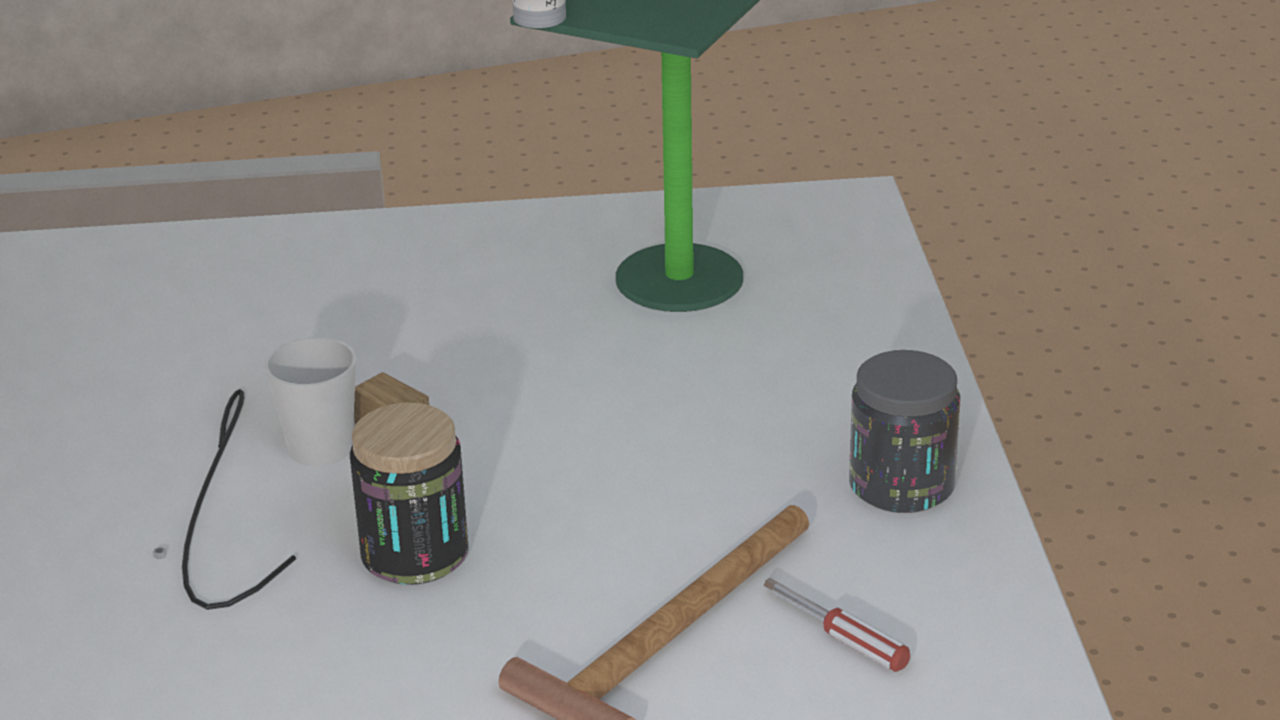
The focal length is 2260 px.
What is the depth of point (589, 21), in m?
1.913
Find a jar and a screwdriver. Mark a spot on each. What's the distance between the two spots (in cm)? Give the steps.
Jar: pixel (409, 493), depth ≈ 172.2 cm
Screwdriver: pixel (849, 629), depth ≈ 168.6 cm
Difference across the image ≈ 34.6 cm
Depth difference = 172.2 - 168.6 = 3.6 cm
Total distance = √(difference across the image² + depth difference²) = √(34.6² + 3.6²) = 34.8 cm
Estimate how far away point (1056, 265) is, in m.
3.538
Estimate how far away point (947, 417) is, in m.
1.798
